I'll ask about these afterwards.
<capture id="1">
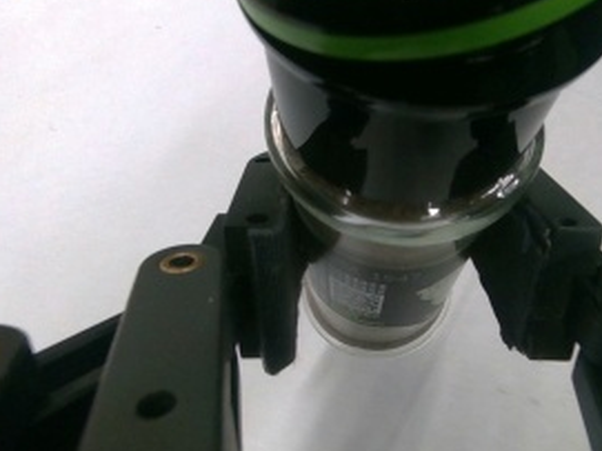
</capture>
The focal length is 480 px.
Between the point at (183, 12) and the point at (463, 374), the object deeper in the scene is the point at (183, 12).
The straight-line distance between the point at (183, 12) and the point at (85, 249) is 14.3 cm.
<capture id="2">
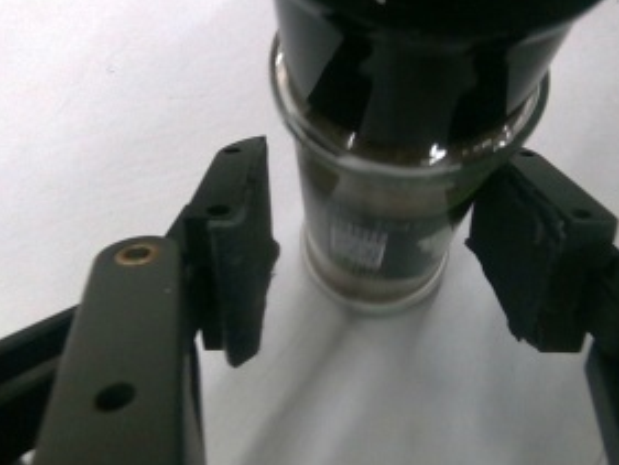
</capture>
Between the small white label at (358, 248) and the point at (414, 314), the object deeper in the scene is the point at (414, 314).
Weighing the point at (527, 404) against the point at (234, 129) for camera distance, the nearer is the point at (527, 404).
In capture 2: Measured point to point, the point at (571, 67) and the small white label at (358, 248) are 13.0 cm apart.
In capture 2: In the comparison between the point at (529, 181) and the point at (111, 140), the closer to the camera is the point at (529, 181).
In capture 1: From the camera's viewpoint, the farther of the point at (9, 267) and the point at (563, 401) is the point at (9, 267).
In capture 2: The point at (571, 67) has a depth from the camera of 16.5 cm.
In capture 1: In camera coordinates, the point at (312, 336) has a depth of 17.4 cm.
